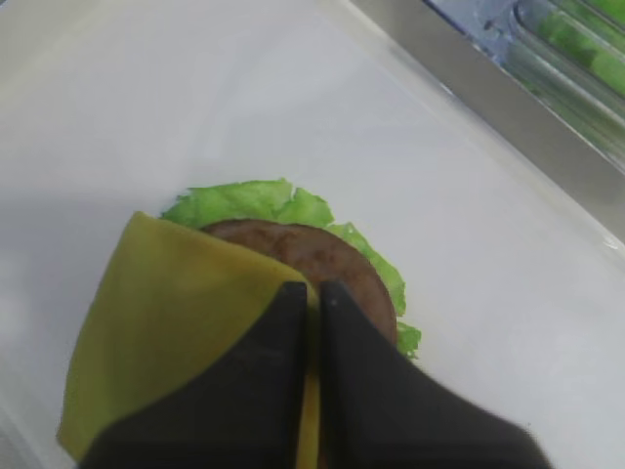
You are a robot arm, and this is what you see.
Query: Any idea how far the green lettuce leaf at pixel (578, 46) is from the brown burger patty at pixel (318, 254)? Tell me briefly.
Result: Just about 11.1 centimeters.
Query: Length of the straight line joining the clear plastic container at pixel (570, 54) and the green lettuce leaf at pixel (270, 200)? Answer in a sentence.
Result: I get 11.5 centimeters.
